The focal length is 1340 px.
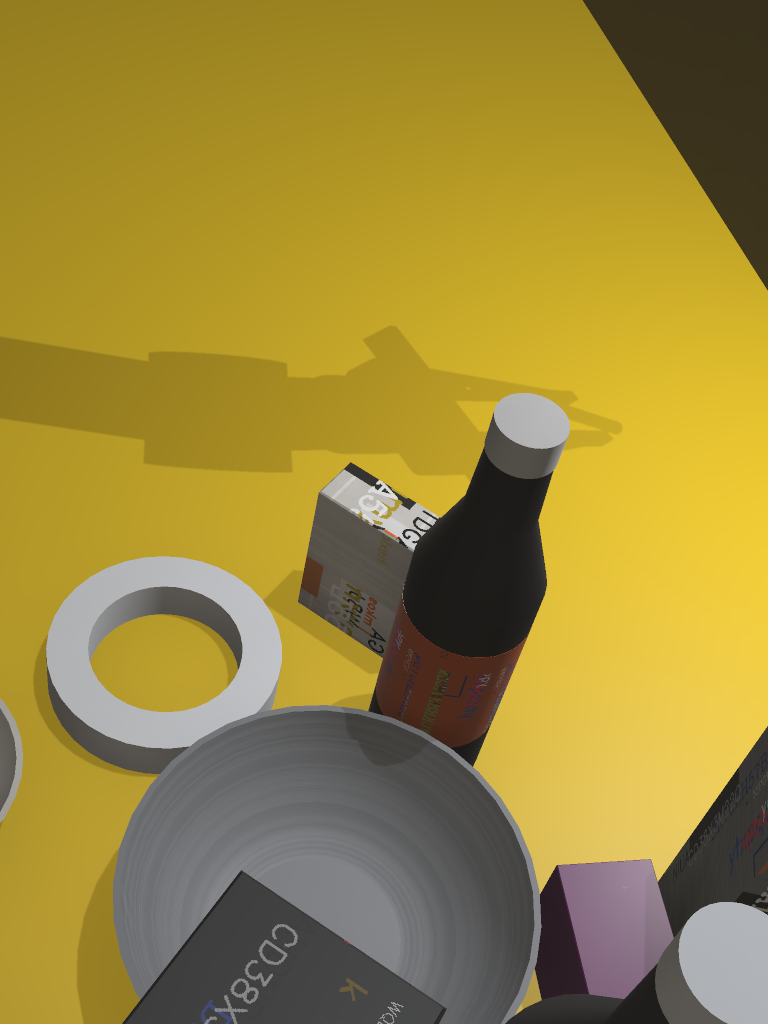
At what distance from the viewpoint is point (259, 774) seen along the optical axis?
62.3cm

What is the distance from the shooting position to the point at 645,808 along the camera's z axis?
678 millimetres

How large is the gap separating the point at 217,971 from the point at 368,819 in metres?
0.348

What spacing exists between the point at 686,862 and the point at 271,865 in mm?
191

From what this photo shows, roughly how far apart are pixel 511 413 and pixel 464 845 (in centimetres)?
21.7

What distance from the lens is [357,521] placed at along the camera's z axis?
65.6cm

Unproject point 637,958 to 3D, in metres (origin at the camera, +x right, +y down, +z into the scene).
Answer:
(0.106, 0.187, 0.560)

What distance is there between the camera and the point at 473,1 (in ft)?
3.945

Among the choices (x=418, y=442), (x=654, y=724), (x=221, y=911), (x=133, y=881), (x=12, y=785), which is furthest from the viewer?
(x=418, y=442)

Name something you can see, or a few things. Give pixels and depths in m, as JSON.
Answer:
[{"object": "bowl", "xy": [339, 852], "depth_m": 0.629}, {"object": "bottle", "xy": [475, 585], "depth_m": 0.552}]

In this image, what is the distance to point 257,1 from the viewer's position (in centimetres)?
114.0

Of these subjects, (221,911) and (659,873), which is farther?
(659,873)

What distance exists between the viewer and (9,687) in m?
0.663

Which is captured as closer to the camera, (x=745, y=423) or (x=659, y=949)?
(x=659, y=949)

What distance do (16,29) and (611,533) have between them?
631 millimetres

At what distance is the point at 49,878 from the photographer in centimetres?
60.2

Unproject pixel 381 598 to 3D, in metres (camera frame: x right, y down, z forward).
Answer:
(-0.001, 0.044, 0.681)

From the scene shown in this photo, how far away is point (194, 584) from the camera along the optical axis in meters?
0.694
